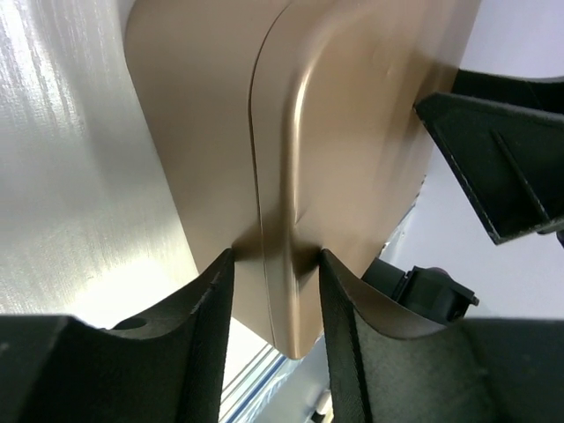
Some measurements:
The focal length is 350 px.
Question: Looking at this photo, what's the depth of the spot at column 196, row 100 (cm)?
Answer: 9.7 cm

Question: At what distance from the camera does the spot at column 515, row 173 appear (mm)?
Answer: 163 mm

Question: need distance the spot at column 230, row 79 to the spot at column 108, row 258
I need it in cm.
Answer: 9.1 cm

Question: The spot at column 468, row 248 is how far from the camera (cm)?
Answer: 72.4 cm

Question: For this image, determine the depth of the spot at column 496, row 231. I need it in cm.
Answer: 17.2 cm

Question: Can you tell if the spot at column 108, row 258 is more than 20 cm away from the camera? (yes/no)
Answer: No

